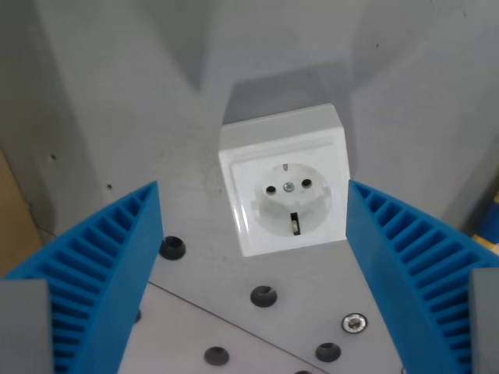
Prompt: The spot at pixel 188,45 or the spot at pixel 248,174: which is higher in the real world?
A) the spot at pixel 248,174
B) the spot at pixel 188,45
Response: A

